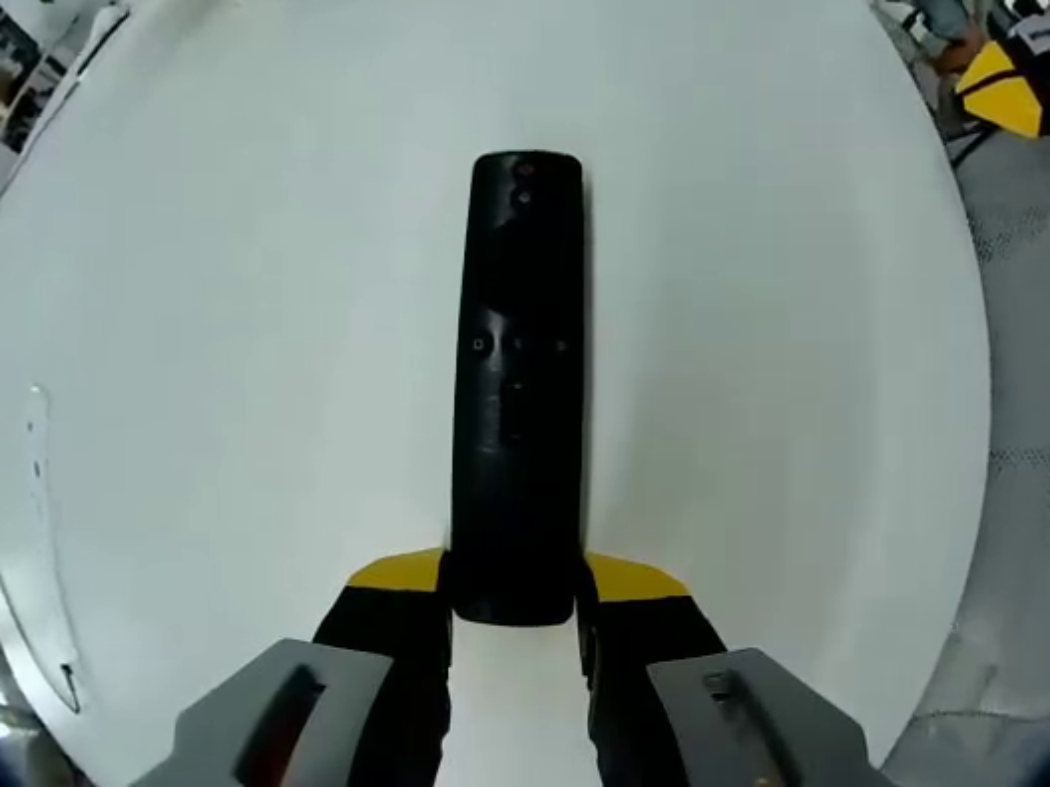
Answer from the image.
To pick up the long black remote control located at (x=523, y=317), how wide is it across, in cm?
3.5
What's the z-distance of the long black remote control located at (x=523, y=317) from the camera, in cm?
11.6
